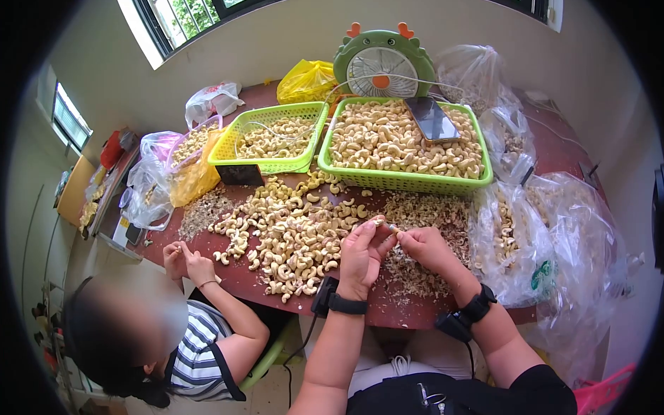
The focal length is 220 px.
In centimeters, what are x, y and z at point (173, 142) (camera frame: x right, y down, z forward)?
(-72.3, -30.6, 76.3)

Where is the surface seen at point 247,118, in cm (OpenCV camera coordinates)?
(-28.7, -30.5, 65.7)

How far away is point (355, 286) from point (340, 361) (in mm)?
127

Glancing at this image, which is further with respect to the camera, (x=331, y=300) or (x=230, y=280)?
(x=230, y=280)

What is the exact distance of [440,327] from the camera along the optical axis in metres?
0.282

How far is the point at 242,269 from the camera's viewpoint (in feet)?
1.458

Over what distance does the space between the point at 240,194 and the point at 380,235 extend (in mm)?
401

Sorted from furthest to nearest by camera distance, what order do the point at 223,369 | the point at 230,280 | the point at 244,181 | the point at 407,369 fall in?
the point at 244,181 > the point at 230,280 > the point at 407,369 > the point at 223,369

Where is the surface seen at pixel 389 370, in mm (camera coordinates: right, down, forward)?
(115, 332, 340)

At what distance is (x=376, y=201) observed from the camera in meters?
0.463

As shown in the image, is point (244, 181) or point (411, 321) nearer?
point (411, 321)

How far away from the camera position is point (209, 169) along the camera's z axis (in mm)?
571

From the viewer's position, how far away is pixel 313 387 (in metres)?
0.255

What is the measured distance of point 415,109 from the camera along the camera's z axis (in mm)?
537

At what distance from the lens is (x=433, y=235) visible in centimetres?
31.3

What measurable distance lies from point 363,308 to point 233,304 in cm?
25.6

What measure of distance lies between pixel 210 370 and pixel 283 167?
484 millimetres

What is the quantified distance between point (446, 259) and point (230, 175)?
2.093ft

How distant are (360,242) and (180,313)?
395 mm

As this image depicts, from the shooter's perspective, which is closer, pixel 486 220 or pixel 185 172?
pixel 486 220

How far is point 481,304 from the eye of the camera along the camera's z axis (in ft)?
0.819

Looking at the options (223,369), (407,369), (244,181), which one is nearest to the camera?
(223,369)

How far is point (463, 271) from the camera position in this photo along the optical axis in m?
0.278
